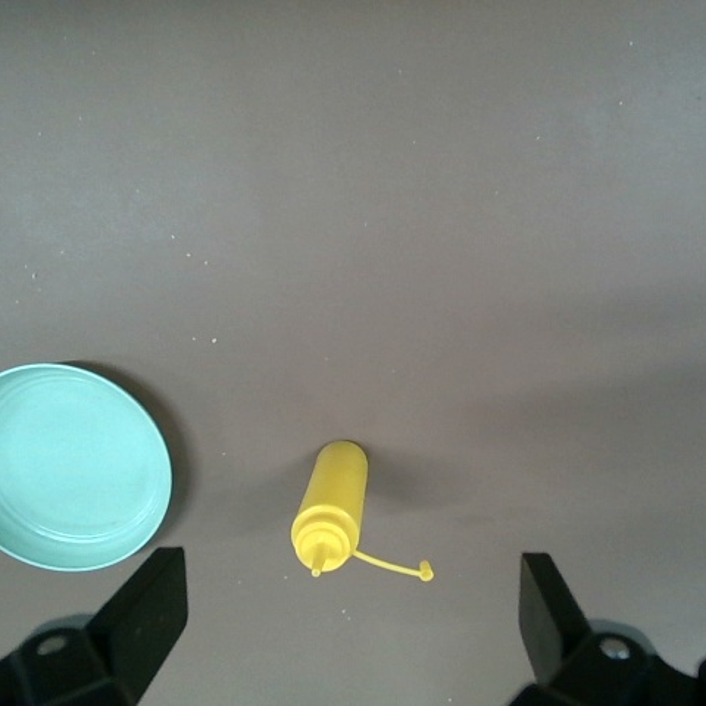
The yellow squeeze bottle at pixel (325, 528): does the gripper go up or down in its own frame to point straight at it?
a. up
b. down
b
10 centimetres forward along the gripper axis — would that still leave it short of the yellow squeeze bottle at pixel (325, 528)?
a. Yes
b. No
a
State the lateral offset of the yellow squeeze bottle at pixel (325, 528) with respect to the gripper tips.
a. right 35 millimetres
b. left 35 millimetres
b
